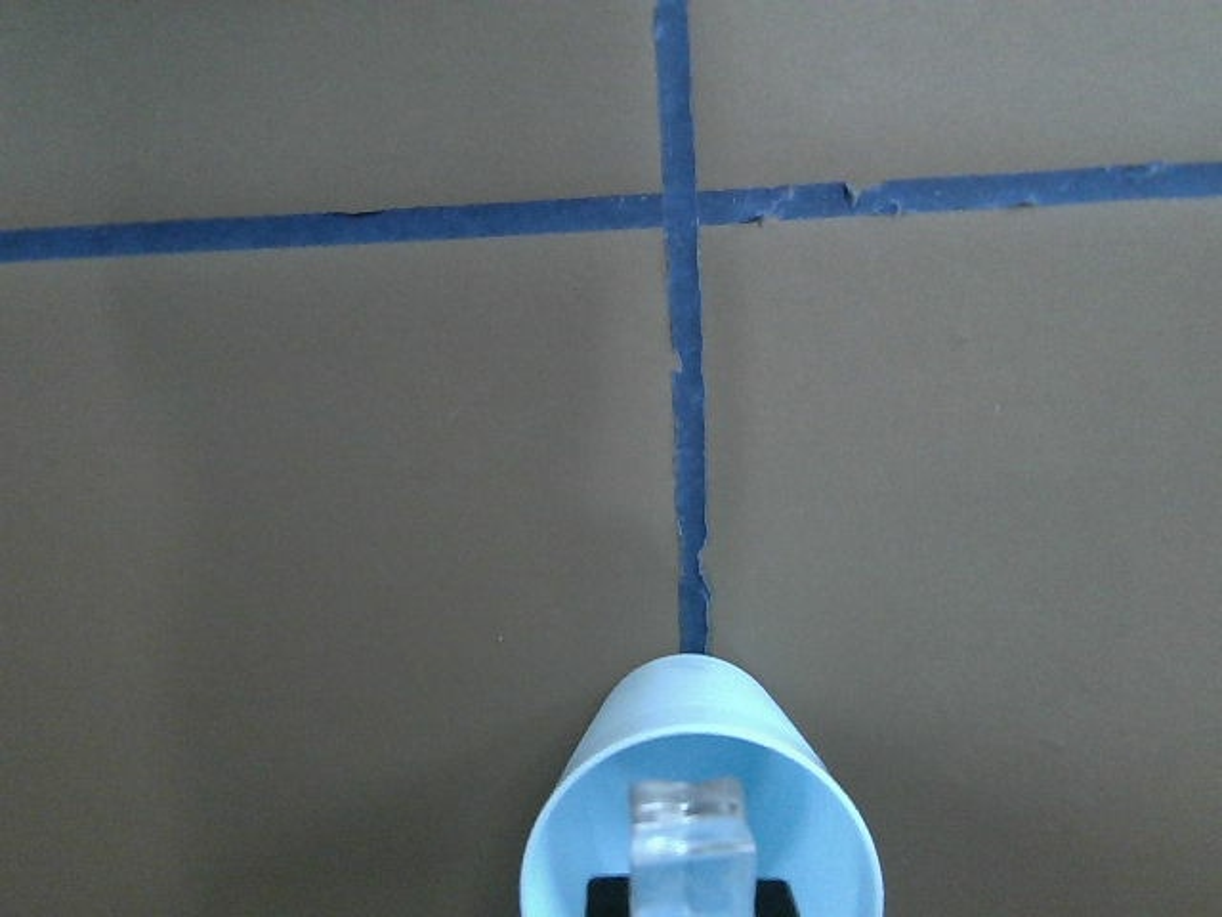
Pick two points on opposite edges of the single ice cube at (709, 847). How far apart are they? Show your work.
True size ≈ 2.1 cm
Edge pixels: (631, 847), (755, 847)
Size in pixels = 755 − 631 = 124 px
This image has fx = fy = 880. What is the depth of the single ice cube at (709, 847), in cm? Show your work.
Depth = focal length × true size / size in pixels = 880 × 2.1 / 124 = 14.9 cm
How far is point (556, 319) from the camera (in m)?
0.26
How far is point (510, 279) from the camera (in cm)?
26.1
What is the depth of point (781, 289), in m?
0.26
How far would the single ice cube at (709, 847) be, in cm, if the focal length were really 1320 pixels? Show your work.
Depth = focal length × true size / size in pixels = 1320 × 2.1 / 124 = 22.4 cm
